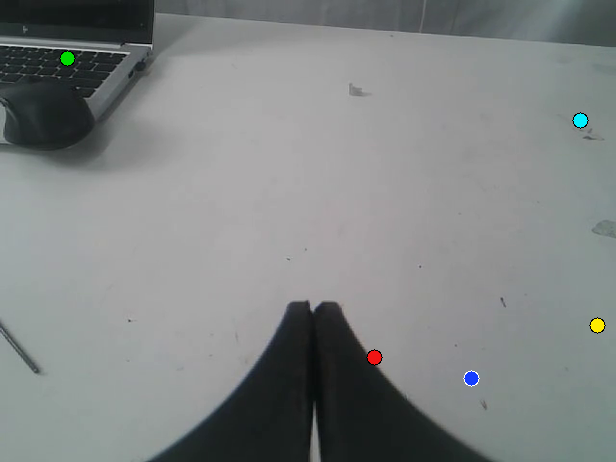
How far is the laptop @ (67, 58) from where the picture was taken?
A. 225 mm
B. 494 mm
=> B. 494 mm
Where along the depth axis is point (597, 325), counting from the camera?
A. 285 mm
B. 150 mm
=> A. 285 mm
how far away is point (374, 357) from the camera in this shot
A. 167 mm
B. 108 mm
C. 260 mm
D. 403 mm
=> C. 260 mm
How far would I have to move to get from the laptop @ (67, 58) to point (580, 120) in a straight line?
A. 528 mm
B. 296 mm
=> A. 528 mm
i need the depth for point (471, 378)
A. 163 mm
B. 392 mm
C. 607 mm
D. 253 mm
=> D. 253 mm
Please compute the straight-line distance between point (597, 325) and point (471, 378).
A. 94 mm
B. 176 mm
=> A. 94 mm
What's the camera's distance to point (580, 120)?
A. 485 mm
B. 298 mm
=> A. 485 mm
